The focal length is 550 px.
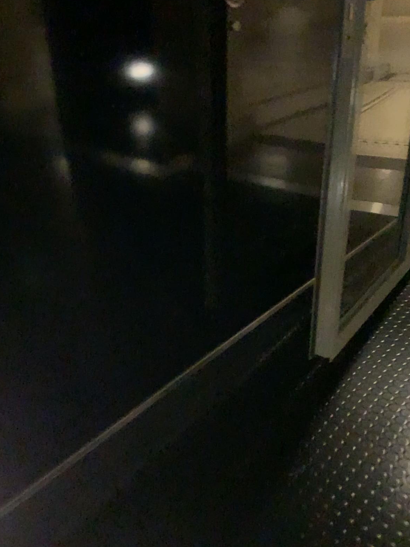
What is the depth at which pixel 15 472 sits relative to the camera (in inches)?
46.7

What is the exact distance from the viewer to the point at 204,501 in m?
1.42

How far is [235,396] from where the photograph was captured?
1.75 metres

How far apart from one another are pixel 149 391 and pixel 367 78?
1.04 meters

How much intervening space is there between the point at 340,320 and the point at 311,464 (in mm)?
526

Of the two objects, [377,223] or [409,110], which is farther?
[377,223]

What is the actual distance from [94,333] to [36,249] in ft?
0.88

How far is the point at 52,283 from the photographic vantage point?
1112 millimetres

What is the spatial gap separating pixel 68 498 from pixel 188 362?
48 cm

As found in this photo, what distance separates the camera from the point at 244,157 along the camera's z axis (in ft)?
4.87

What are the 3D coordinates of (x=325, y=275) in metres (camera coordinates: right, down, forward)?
(0.35, 0.01, 1.62)

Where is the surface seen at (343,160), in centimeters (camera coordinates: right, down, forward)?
(38, -31, 151)

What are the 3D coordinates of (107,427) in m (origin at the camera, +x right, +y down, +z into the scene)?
(-0.24, 0.39, 1.39)

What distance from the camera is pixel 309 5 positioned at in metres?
1.49

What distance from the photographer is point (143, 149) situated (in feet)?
3.94

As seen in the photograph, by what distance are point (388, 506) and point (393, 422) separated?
292 mm

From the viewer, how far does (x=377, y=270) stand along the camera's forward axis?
2.11 metres

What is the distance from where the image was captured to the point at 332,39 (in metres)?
1.63

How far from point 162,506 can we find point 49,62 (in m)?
1.08
